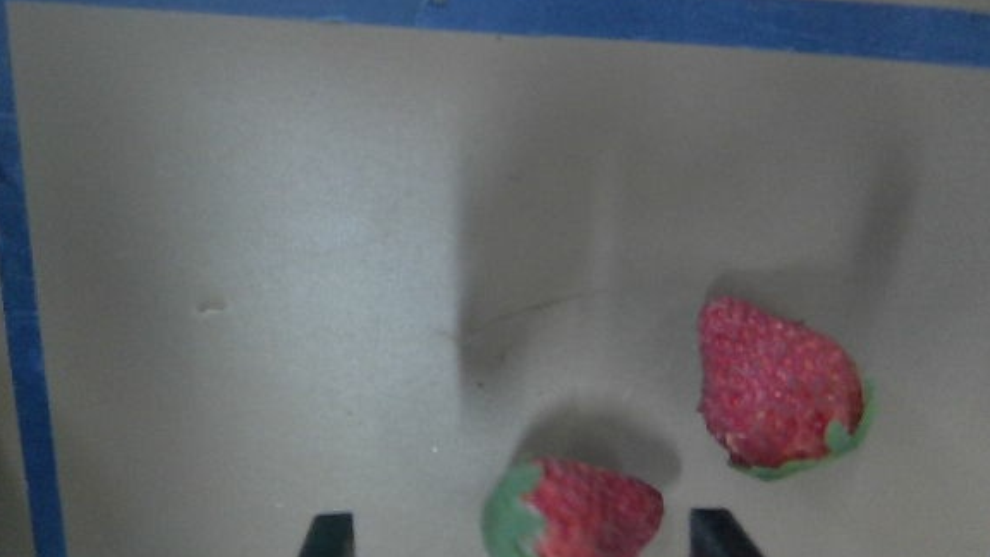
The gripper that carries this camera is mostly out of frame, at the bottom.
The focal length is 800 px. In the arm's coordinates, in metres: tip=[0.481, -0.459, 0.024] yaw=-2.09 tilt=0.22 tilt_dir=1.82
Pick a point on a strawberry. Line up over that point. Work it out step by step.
Strawberry: at (566, 525)
Spot straight below the gripper: (524, 520)
Error right in the picture ~ 0.008 m
Error up in the picture ~ 0.000 m
Picture right, in the arm's axes = (cos(yaw), sin(yaw)) = (cos(-2.09), sin(-2.09)) = (-0.496, -0.868)
Picture up, in the arm's axes = (-sin(yaw), cos(yaw)) = (0.868, -0.496)
Move = error right * picture right + error up * picture up = 0.008 * (-0.496, -0.868) + 0.000 * (0.868, -0.496) = (-0.004, -0.007) m
Goal = tip + move = (0.481, -0.459) + (-0.004, -0.007) = (0.477, -0.466) m
Length of the move = sqrt((-0.004)**2 + (-0.007)**2) = 0.008 m
Lined up before moving (within 0.02 m)? 0.008 < 0.02, so yes
